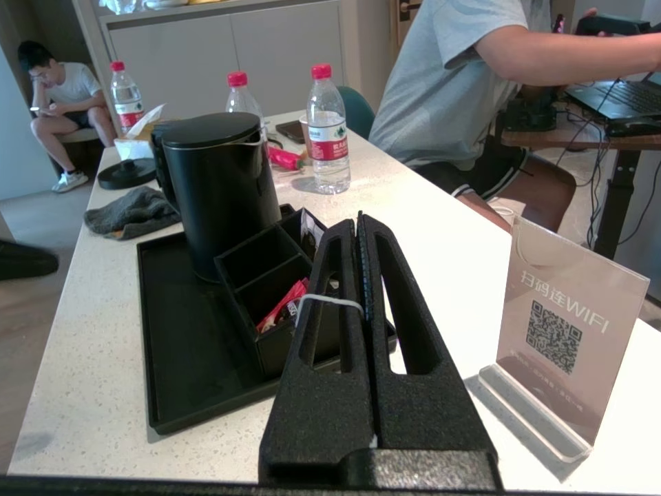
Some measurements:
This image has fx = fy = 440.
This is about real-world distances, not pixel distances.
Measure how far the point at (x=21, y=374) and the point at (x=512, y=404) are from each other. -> 1867 mm
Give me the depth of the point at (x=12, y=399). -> 1537 mm
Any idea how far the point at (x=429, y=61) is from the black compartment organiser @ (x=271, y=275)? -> 871 mm
